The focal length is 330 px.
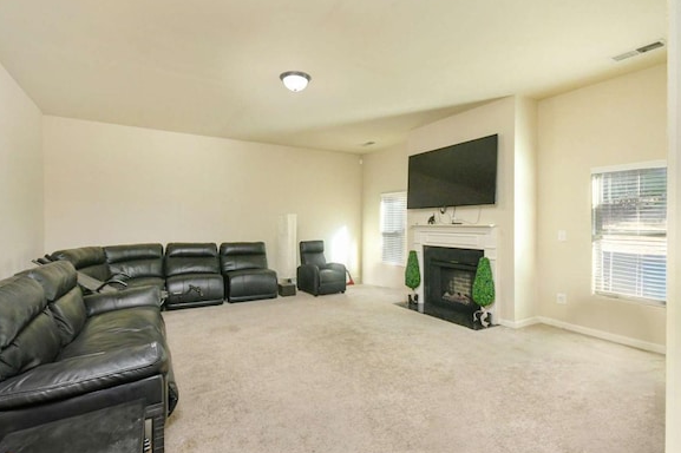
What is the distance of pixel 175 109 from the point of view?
4.31 m

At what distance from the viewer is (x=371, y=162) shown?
716 cm

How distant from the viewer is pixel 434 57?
3003 millimetres

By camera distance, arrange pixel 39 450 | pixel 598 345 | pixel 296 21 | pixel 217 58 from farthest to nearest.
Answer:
pixel 598 345 > pixel 217 58 > pixel 296 21 > pixel 39 450

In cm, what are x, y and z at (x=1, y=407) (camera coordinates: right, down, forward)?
(-133, 71, 124)

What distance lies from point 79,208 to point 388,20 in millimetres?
4974

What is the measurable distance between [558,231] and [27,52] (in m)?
5.70

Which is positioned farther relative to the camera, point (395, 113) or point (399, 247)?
point (399, 247)

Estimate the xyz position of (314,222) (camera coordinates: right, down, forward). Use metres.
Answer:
(-0.55, -0.09, 6.81)

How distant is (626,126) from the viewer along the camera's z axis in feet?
11.6

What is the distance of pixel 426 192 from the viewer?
5015mm

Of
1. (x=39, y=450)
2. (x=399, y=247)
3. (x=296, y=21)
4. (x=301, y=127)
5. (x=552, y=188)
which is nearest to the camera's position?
(x=39, y=450)

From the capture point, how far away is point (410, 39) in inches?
106

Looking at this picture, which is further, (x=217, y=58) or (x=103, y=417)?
(x=217, y=58)

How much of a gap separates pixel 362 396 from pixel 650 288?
10.3 feet

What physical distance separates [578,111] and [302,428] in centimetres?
429

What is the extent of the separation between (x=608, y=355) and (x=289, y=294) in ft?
13.6

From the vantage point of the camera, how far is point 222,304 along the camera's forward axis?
4987 mm

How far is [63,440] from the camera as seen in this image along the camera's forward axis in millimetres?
1164

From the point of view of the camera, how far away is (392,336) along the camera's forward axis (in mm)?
3636

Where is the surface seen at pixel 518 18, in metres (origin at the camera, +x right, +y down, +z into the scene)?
(1.28, -1.50, 2.46)

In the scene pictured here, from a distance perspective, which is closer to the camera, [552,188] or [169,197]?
[552,188]

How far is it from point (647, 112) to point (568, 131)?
70cm
